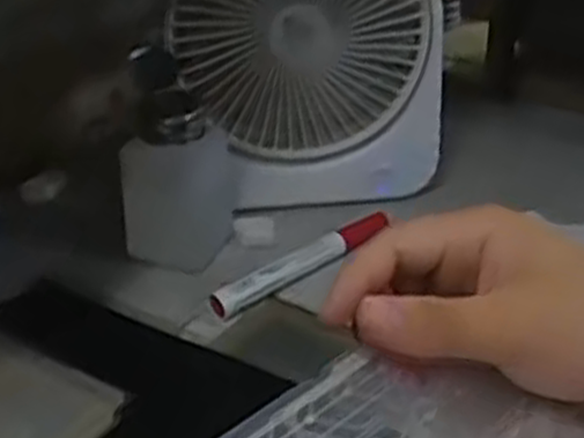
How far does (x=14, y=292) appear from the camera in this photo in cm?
55.9

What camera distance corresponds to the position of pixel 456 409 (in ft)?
1.116

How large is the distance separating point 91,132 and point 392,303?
1.691 feet

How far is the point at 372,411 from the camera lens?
32.8 cm

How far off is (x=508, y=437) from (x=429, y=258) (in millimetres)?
72

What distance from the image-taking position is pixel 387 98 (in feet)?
2.014

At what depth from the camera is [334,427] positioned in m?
0.320

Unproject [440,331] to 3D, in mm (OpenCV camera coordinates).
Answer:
(53, 40, 337)

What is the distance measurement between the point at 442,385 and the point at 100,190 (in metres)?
0.397

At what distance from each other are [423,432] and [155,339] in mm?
233

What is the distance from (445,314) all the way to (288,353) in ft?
0.610

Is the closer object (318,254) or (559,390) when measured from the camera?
(559,390)

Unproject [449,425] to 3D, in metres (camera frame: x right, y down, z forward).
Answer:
(0.056, 0.074, 0.334)

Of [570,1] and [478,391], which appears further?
[570,1]

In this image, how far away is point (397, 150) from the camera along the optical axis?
2.093 ft

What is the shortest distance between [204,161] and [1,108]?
0.605ft

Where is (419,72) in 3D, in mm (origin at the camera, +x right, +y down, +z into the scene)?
(82, -95, 597)

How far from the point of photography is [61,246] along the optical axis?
1.989ft

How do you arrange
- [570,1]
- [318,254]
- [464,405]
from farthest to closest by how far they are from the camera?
1. [570,1]
2. [318,254]
3. [464,405]

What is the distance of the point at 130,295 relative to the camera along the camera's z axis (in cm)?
55.8

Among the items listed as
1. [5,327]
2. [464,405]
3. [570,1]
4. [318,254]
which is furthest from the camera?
[570,1]

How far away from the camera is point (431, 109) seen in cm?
62.3

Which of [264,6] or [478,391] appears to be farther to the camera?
[264,6]
